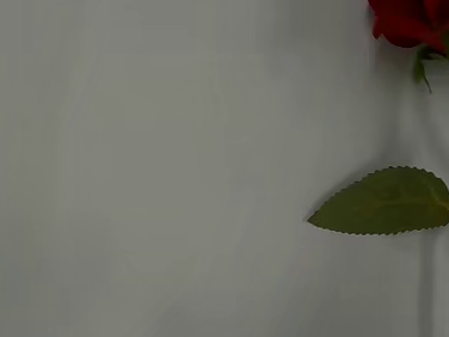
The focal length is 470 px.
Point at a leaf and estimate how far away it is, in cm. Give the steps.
Position in the image: (385, 200)
Opposite edges: (380, 170), (380, 234)
Size in pixels = 234 − 170 = 64 px
Real size ≈ 3.0 cm
Depth = focal length × real size / size in pixels = 470 × 3.0 / 64 = 22.0 cm
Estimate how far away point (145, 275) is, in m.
0.23
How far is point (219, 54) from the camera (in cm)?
21.0
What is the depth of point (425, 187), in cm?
19.7
